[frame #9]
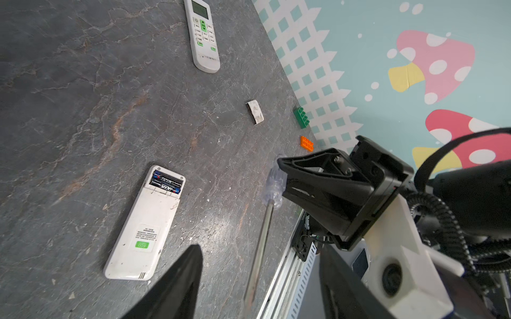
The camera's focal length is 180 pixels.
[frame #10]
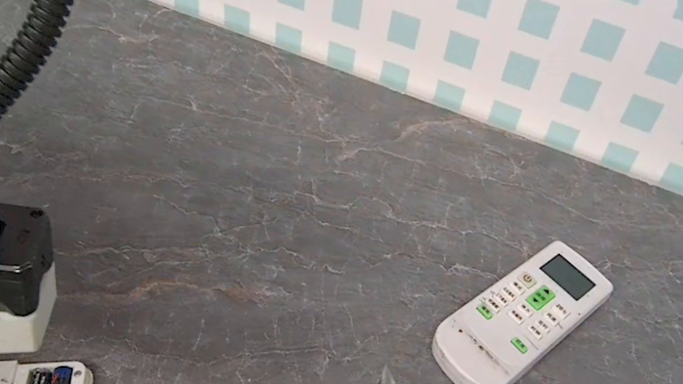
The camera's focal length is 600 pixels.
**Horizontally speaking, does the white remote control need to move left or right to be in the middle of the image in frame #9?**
Right

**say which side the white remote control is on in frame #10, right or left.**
Right

